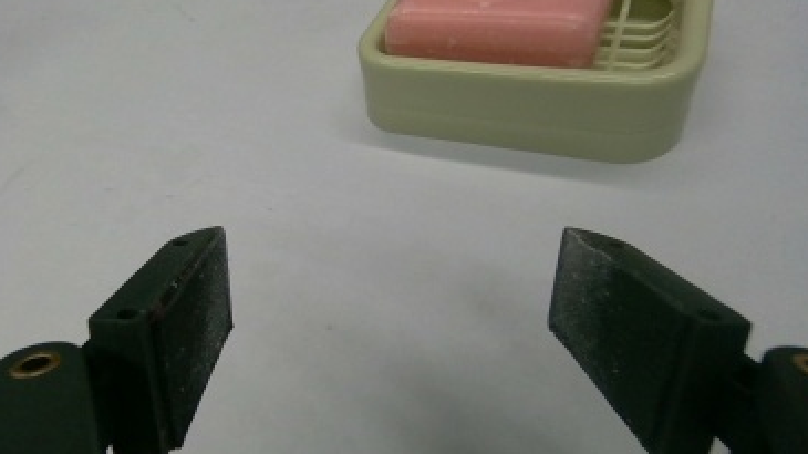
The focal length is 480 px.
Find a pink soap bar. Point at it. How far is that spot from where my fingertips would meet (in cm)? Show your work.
Where the fingertips would meet: pixel (389, 269), depth ≈ 11.2 cm
Pink soap bar: pixel (483, 18), depth ≈ 16.9 cm
Forward = object depth - fingertip depth = 16.9 - 11.2 = 5.7 cm
Right of the fingertips ≈ 3.8 cm
Down from the fingertips ≈ -8.5 cm
Distance = sqrt(forward^2 + right^2 + down^2) = sqrt(5.7^2 + 3.8^2 + (-8.5)^2) = 10.9 cm
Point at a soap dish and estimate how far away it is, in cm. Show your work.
Pixel: (601, 114)
Edge pixels: (364, 68), (698, 68)
Span in pixels = 698 - 364 = 334 px
Physical span ≈ 11.2 cm
Distance = focal length * physical span / span in pixels = 480 * 11.2 / 334 = 16.1 cm
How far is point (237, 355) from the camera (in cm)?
16.1
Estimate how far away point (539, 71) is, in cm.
16.1
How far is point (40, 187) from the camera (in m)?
0.25
